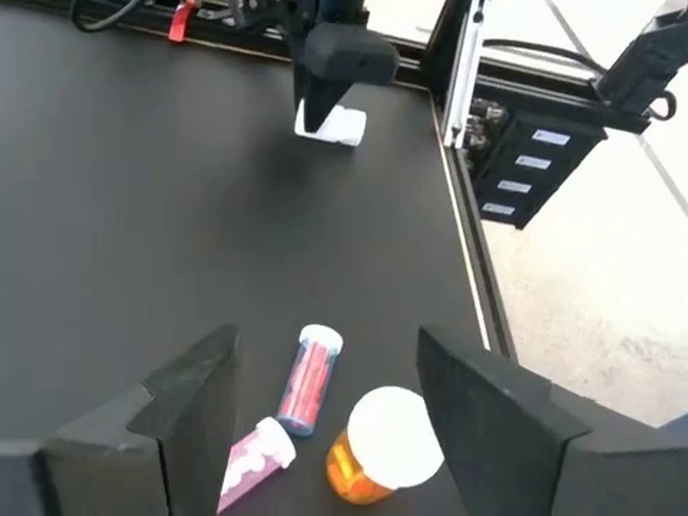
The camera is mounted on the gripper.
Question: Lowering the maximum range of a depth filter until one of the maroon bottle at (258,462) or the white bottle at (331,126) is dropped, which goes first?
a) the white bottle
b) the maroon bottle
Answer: a

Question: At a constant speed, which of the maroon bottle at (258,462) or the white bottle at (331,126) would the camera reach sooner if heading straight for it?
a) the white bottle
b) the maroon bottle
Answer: b

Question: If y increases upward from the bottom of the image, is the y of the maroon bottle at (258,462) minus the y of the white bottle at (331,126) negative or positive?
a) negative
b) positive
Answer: a

